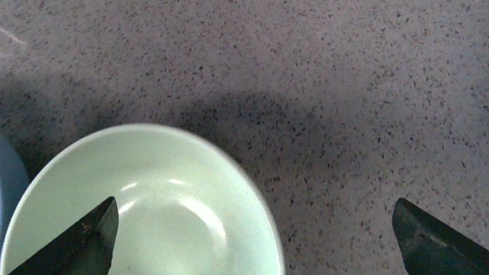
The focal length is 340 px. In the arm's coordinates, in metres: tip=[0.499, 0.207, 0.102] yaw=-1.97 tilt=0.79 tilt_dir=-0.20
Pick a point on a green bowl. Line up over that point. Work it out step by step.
Green bowl: pixel (198, 265)
Spot straight below the gripper: (254, 208)
Error right in the image ≈ -0.036 m
Error up in the image ≈ -0.029 m
Image right, in the arm's axes = (cos(yaw), sin(yaw)) = (cos(-1.97), sin(-1.97)) = (-0.389, -0.921)
Image up, in the arm's axes = (-sin(yaw), cos(yaw)) = (0.921, -0.389)
Move = error right * image right + error up * image up = -0.036 * (-0.389, -0.921) + (-0.029) * (0.921, -0.389) = (-0.013, 0.044) m
Goal = tip + move = (0.499, 0.207) + (-0.013, 0.044) = (0.486, 0.251) m
Distance to move = sqrt((-0.013)^2 + 0.044^2) = 0.046 m
Lined up before the move (within 0.02 m)? 0.046 >= 0.02, so no
